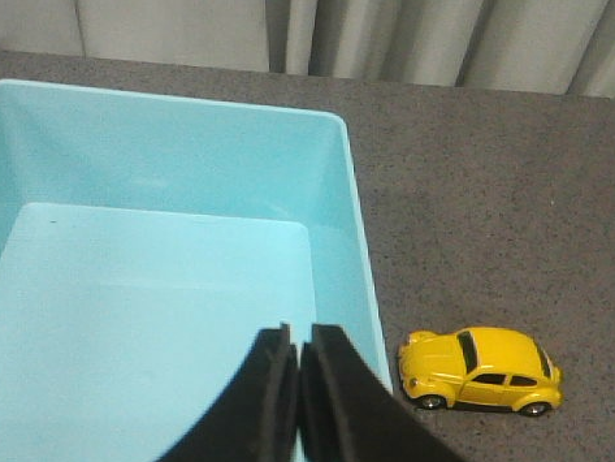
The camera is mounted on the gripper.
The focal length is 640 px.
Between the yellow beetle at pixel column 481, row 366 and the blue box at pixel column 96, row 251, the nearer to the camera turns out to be the yellow beetle.
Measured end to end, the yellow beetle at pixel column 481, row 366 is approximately 11 centimetres.
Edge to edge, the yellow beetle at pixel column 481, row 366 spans 5 centimetres.
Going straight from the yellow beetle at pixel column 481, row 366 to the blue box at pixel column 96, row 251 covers 27 centimetres.
